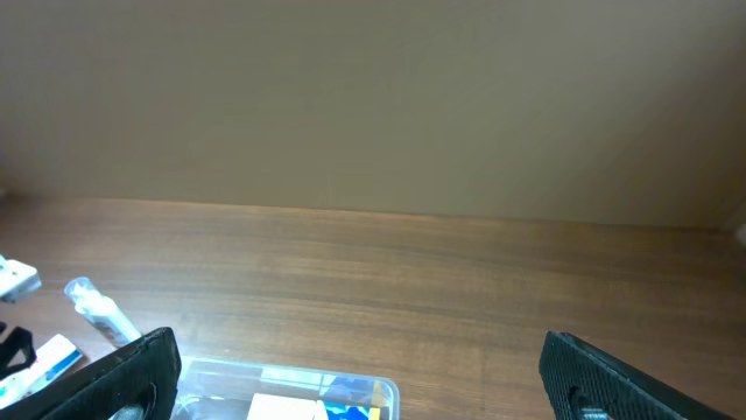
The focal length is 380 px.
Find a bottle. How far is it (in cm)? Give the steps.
Location: (97, 307)
Endpoints: (91, 323), (112, 301)
Size in pixels = √((112 − 91)² + (323 − 301)²) = 30 px
Physical size ≈ 4.1 cm
Distance = focal length × physical size / size in pixels = 380 × 4.1 / 30 = 51.9 cm
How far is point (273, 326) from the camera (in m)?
0.603
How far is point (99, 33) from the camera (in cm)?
60.7
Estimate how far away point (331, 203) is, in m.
0.798
